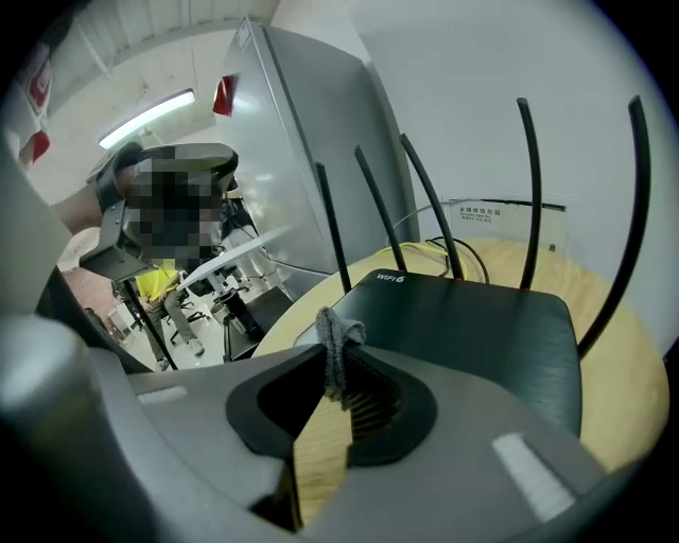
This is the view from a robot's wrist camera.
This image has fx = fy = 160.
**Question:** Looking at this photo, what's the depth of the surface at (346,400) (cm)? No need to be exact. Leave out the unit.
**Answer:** 10

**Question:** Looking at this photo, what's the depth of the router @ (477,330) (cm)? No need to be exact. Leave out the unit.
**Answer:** 10

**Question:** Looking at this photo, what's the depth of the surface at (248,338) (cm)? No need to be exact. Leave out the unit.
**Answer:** 57

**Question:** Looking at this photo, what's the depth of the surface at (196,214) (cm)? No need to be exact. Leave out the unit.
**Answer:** 12

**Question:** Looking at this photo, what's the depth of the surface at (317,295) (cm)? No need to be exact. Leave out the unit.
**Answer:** 30

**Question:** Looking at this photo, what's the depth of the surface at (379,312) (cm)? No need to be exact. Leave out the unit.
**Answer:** 16

